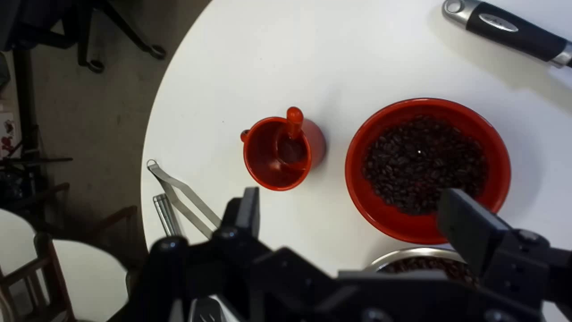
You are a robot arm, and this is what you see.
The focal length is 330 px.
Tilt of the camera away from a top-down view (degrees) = 28
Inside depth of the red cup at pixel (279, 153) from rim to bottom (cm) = 8.1
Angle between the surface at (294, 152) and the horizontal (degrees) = 12
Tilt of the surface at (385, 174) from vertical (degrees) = 84
